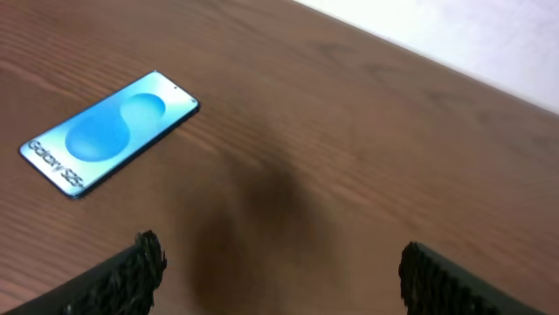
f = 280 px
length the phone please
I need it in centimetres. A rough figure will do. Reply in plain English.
The longest measurement of the phone is around 16 cm.
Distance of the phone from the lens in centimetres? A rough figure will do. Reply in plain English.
The camera is separated from the phone by 27 cm.
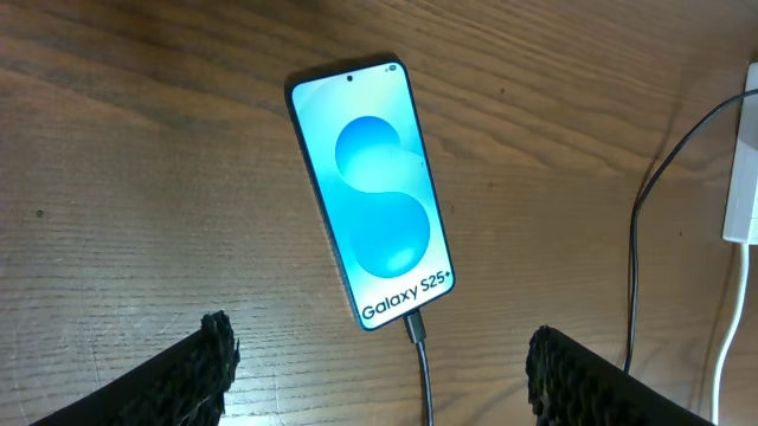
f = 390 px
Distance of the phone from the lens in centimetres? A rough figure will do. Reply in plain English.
The camera is separated from the phone by 22 cm.
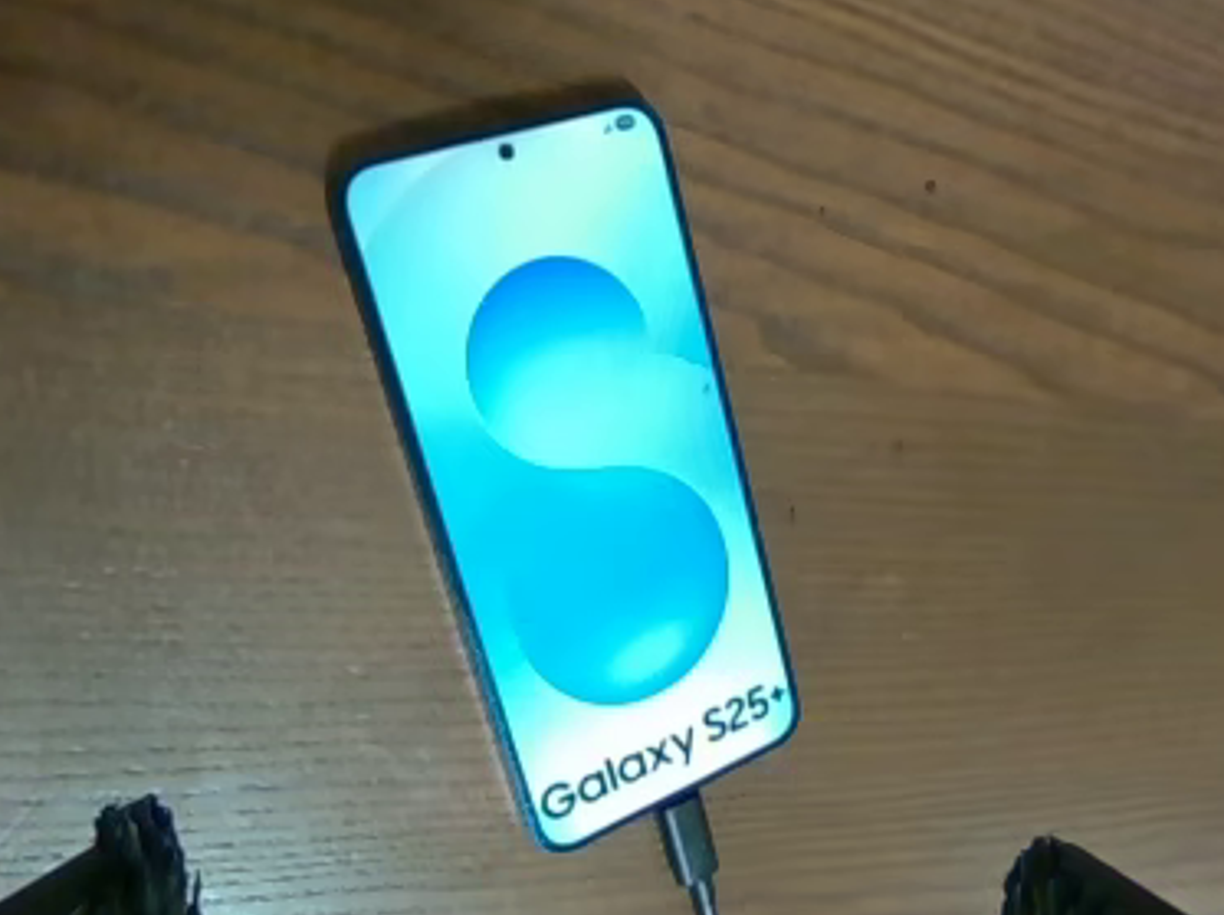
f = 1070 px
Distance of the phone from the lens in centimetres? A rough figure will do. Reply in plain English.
The camera is separated from the phone by 22 cm.
